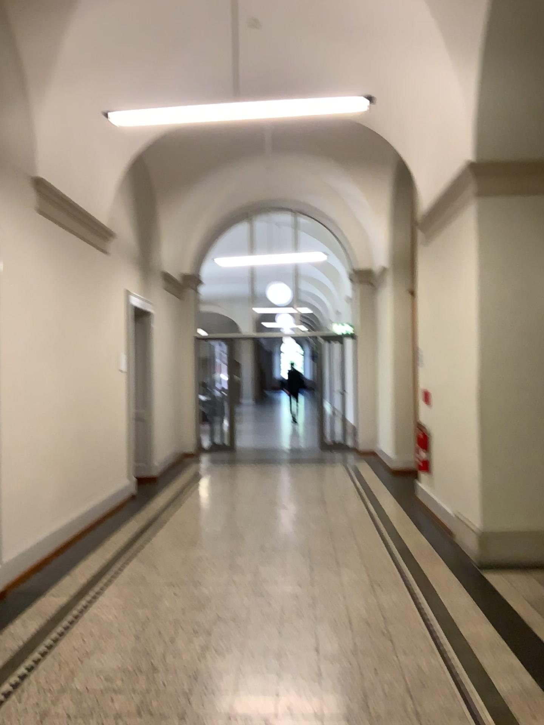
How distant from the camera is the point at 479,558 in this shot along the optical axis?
4.55 m

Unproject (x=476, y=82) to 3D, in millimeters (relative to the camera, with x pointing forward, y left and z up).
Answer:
(4559, -1522, 2088)

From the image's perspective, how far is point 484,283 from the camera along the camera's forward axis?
459 centimetres

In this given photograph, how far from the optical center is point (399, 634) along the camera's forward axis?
3377 millimetres

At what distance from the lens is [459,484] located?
16.4ft

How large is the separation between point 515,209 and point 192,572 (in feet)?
12.0

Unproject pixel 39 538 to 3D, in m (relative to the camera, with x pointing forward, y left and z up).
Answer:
(4.59, 1.76, -1.34)

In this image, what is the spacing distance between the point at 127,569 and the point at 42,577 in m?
0.59

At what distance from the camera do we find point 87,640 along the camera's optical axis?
3357 millimetres

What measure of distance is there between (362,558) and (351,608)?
3.29 ft

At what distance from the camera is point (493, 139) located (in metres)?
4.59

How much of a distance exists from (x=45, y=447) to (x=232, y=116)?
9.71 feet

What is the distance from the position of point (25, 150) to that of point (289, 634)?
12.9ft

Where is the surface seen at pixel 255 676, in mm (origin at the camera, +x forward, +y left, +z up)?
(2918, 87, -1520)

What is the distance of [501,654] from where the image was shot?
10.3 ft

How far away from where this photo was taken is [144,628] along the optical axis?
3.49 m

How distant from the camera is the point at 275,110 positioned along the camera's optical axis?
3.40 meters
